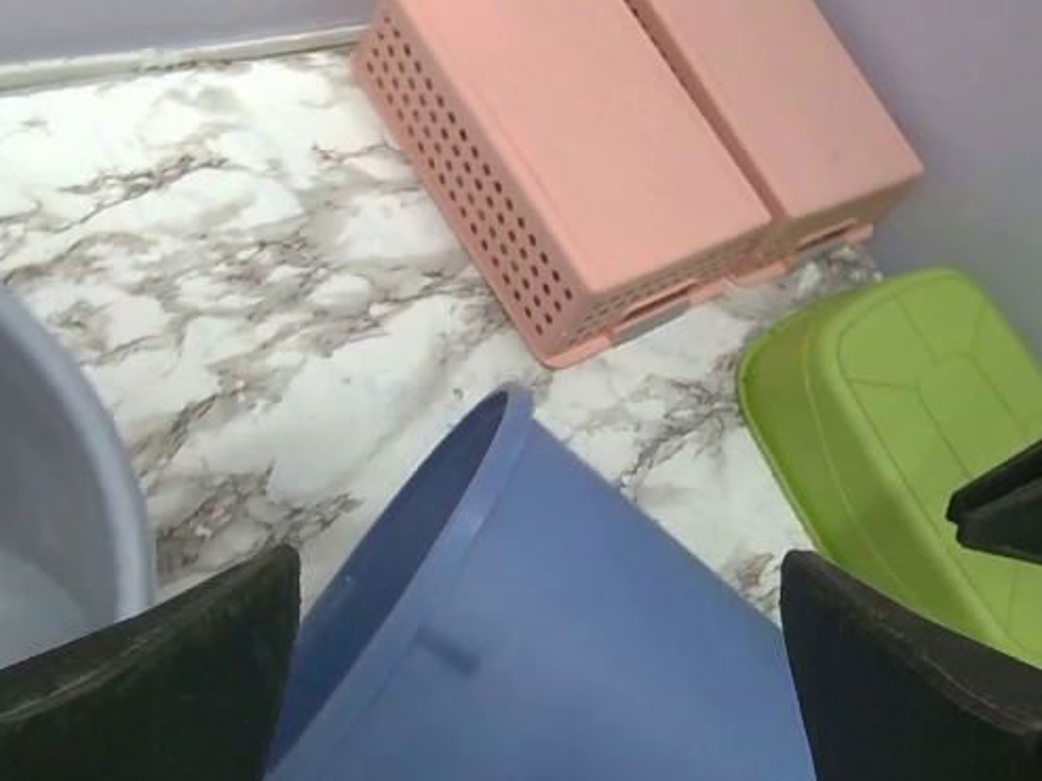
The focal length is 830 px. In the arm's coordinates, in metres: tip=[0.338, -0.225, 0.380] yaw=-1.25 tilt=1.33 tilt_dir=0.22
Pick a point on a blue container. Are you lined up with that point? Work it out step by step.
Blue container: pixel (543, 758)
Where the gripper would land, going straight down: (389, 684)
Error right in the image ≈ 0.056 m
Error up in the image ≈ -0.019 m
Image right, in the arm's axes = (cos(yaw), sin(yaw)) = (cos(-1.25), sin(-1.25)) = (0.315, -0.949)
Image up, in the arm's axes = (-sin(yaw), cos(yaw)) = (0.949, 0.315)
Move = error right · image right + error up · image up = 0.056 · (0.315, -0.949) + (-0.019) · (0.949, 0.315) = (0.000, -0.059) m
Goal = tip + move = (0.338, -0.225) + (0.000, -0.059) = (0.338, -0.284) m
Length of the move = √(0.000² + (-0.059)²) = 0.059 m
Lined up (within 0.02 m)? 0.059 ≥ 0.02, so no
